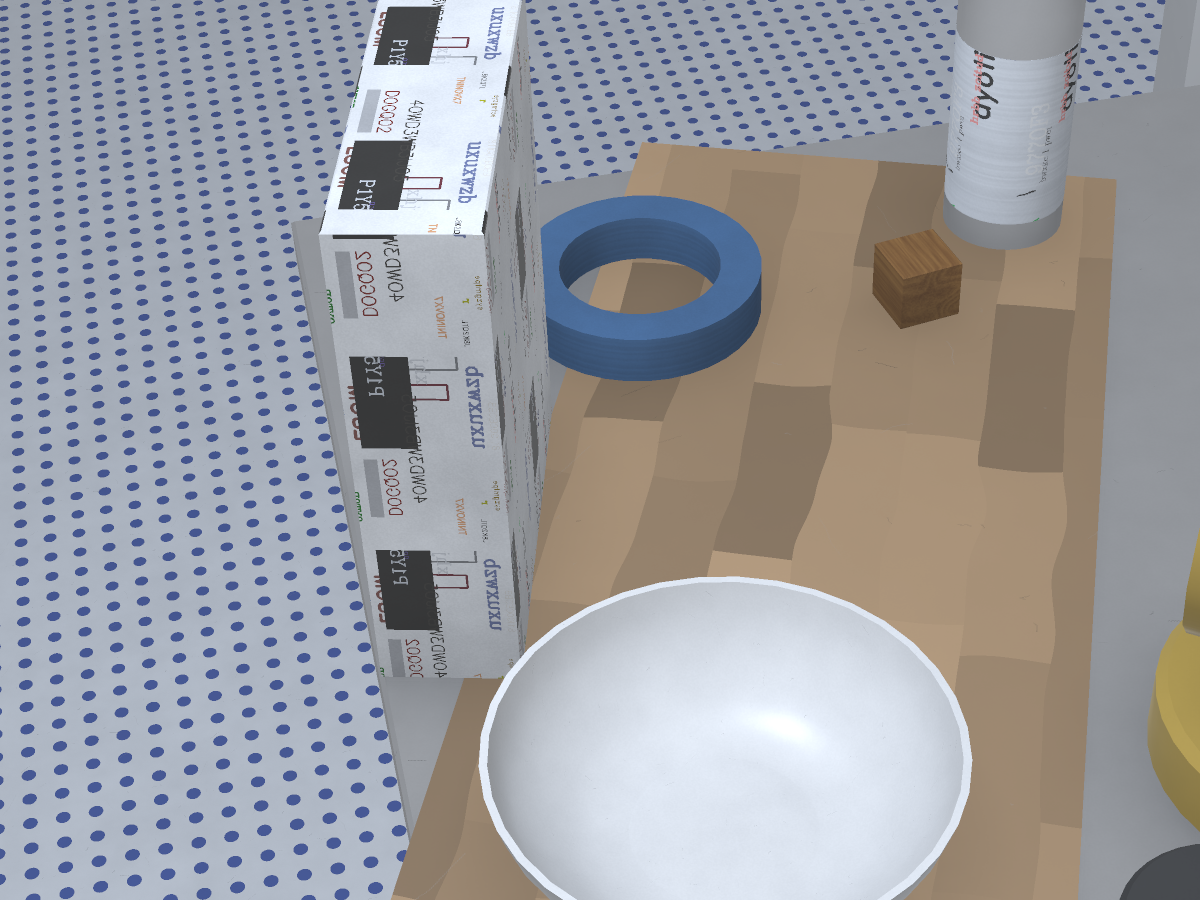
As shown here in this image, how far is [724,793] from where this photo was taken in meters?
0.864

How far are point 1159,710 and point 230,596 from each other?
1448 millimetres

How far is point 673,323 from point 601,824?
0.279 metres

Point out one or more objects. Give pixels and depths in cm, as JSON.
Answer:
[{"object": "box", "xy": [442, 332], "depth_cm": 80.5}, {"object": "cube", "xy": [917, 278], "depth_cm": 106.2}]

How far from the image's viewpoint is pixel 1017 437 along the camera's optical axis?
1018 mm

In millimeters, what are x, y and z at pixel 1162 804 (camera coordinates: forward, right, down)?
(859, 209, 132)

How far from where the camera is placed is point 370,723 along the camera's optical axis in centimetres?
206.0

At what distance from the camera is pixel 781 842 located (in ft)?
2.775

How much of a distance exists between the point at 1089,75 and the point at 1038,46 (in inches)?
72.55

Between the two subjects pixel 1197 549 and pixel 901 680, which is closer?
pixel 1197 549

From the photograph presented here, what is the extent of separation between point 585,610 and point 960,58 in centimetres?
36.0

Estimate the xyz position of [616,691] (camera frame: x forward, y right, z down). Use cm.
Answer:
(88.4, 0.6, 9.2)

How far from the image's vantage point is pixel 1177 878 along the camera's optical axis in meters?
0.661

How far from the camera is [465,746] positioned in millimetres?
892

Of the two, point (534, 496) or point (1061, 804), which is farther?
point (534, 496)

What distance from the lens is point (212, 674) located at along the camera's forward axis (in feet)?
6.931

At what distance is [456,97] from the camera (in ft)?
2.760

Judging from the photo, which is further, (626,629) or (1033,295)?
(1033,295)
